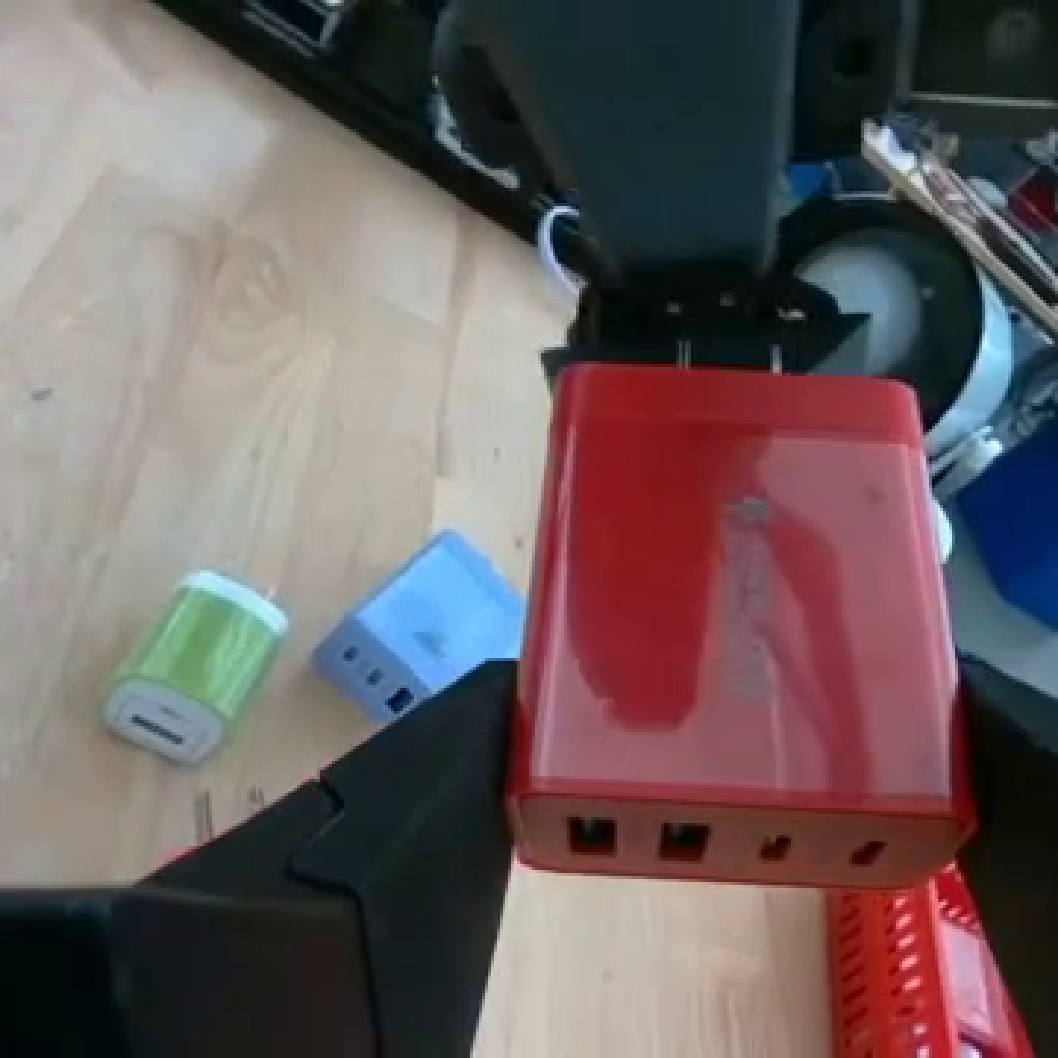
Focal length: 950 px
> Suppose a toy car drives from the red charger straight to the photo's left side. Does it have to cross the middle of the photo?
yes
> With focus locked on the red charger, does the blue block at (433, 627) sit behind the focus or in front of the focus?
behind the focus
> If you stood in front of the camera facing into its lens, which hand would be on the side of the red charger: left or right?
left
> If the true camera distance of the blue block at (433, 627) were mistakenly recorded as the distance of the red charger, would the recorded value for the red charger be too high or too low?
too high
